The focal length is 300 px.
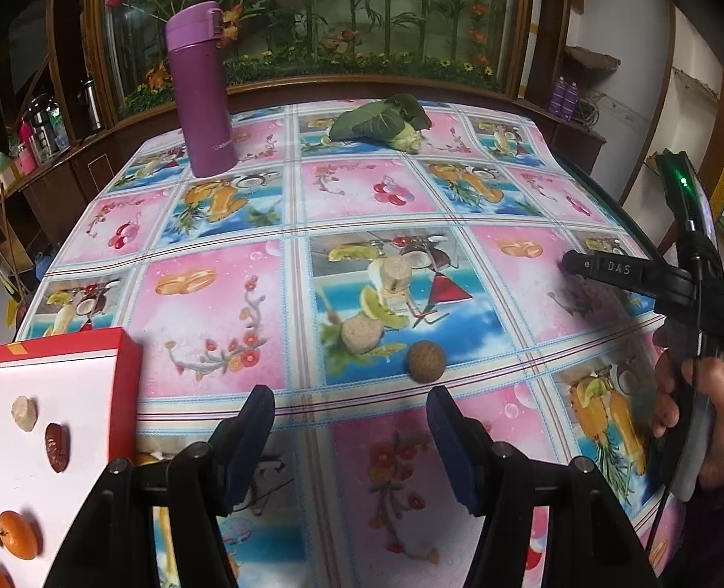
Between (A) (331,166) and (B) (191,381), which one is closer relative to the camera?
(B) (191,381)

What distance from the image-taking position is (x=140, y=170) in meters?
0.338

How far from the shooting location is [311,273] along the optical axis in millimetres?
213

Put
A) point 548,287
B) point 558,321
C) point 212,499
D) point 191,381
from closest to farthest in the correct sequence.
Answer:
point 212,499
point 191,381
point 558,321
point 548,287

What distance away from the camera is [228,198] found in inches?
11.08

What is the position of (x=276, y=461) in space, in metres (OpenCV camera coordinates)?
(-0.043, 0.083, 0.128)

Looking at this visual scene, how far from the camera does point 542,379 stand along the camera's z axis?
0.541ft

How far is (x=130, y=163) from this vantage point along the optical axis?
35.5cm

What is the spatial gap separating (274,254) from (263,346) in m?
0.081

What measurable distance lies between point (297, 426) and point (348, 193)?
0.739 ft

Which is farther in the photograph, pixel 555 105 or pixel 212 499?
pixel 555 105

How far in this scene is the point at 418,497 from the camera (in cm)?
11.9

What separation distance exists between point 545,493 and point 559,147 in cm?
157.9

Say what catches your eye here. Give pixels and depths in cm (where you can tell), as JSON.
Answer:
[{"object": "red date", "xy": [56, 447]}, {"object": "brown round fruit", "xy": [426, 362], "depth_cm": 15.3}, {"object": "purple flask", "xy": [202, 89], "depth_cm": 23.8}, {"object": "leafy green vegetable", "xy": [383, 121], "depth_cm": 34.9}, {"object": "red-rimmed white tray", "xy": [128, 373], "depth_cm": 13.4}]

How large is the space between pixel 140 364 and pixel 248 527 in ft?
0.410

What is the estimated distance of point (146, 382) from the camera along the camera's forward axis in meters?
0.147

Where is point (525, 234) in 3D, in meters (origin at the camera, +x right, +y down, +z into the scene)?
(0.164, -0.061, 0.265)

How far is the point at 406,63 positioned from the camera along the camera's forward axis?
0.975 m
